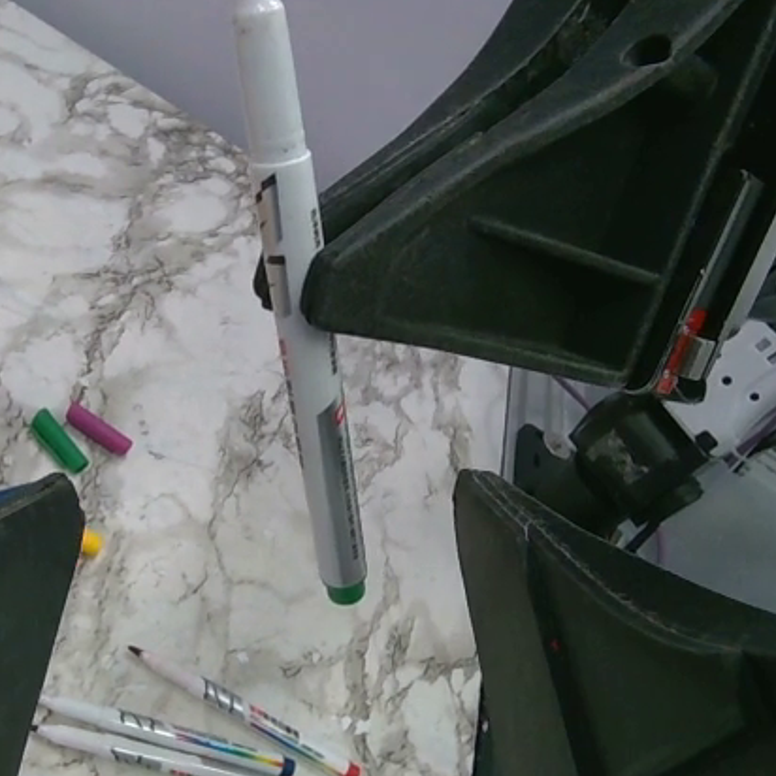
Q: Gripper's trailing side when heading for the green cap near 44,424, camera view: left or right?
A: right
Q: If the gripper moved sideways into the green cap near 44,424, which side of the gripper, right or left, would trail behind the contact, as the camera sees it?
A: right
